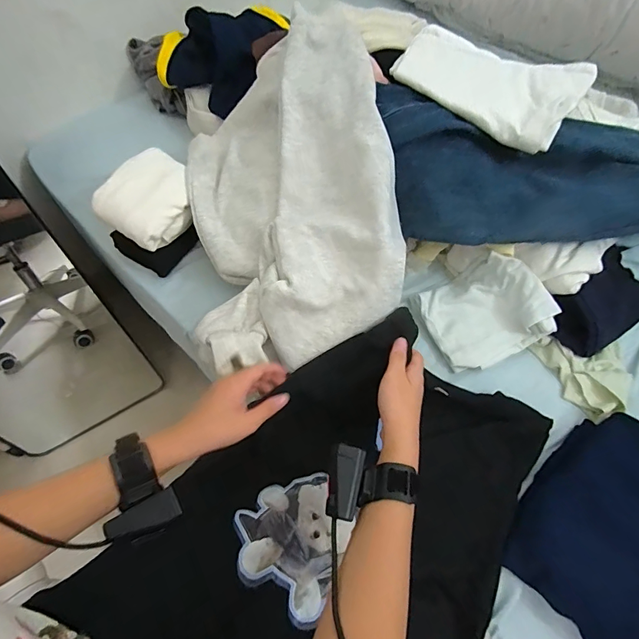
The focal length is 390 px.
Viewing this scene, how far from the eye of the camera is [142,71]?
88.1cm

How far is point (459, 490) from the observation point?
0.536m

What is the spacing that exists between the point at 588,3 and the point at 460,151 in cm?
65.6

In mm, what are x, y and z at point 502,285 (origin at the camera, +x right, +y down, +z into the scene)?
(281, -52, 606)

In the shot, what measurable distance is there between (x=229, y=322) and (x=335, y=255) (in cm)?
16.8

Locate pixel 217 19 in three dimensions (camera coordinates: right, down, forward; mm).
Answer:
(-198, -580, 764)

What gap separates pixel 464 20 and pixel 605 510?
111.9 cm

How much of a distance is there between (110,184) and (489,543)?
74.3cm

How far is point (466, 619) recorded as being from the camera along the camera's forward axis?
1.553 ft

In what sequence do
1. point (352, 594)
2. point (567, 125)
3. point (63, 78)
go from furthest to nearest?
point (63, 78)
point (567, 125)
point (352, 594)

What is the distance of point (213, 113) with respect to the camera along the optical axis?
0.762 m

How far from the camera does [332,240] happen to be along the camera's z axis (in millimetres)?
535

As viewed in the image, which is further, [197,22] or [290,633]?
[197,22]

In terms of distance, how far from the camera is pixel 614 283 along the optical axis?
2.066 ft

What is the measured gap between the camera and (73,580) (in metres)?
0.468

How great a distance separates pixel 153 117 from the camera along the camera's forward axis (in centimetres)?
86.4

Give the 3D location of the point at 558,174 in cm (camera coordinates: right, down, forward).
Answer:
(35.9, -21.7, 59.3)

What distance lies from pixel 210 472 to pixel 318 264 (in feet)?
1.042

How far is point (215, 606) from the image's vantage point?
0.468 metres

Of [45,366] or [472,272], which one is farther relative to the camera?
[45,366]

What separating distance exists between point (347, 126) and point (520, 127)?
0.240 m

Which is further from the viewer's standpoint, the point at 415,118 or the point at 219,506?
the point at 415,118

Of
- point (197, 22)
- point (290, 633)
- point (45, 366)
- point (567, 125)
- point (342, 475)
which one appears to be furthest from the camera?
point (45, 366)
